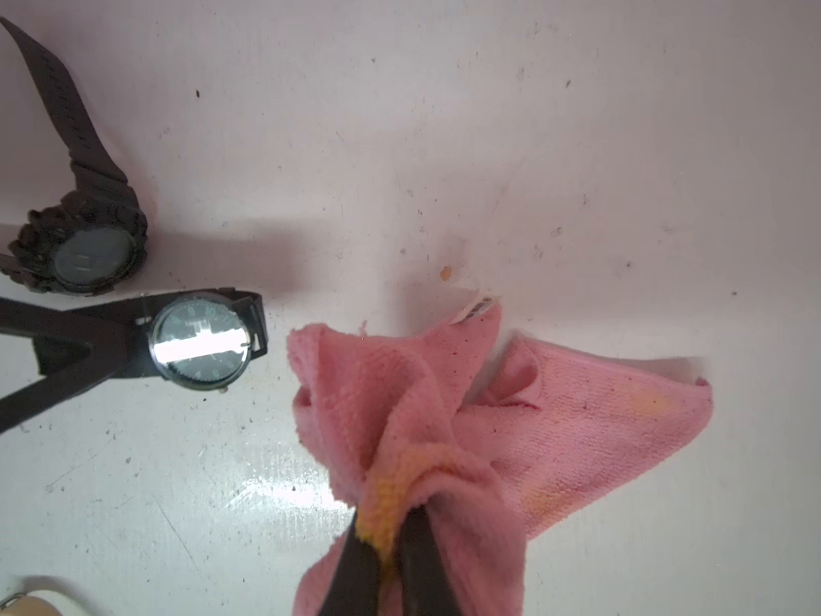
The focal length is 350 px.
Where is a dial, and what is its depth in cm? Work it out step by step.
Pixel: (200, 334)
Edge pixels: (162, 369), (239, 316)
Apparent span = sqrt((239 - 162)^2 + (369 - 316)^2) = 93 px
Actual span ≈ 4.0 cm
Distance = focal length * actual span / apparent span = 350 * 4.0 / 93 = 15.1 cm
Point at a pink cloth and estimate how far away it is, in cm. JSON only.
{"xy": [572, 422], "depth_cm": 18.2}
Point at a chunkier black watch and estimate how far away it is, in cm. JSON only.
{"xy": [77, 249], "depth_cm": 17.0}
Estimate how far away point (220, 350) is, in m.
0.147
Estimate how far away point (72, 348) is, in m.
0.139
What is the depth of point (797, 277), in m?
0.180
